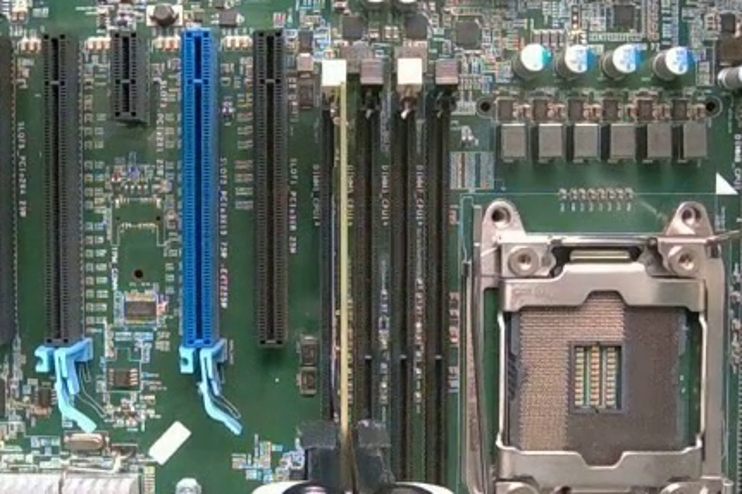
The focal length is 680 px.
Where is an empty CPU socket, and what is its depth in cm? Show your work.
Pixel: (599, 346)
Opposite edges: (499, 374), (723, 370)
Apparent span = √((723 − 499)² + (374 − 370)²) = 224 px
Actual span ≈ 6.6 cm
Depth = focal length × actual span ÷ apparent span = 680 × 6.6 ÷ 224 = 20.0 cm
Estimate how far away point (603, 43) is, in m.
0.198
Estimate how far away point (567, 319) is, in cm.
19.7
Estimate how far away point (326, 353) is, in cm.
20.1
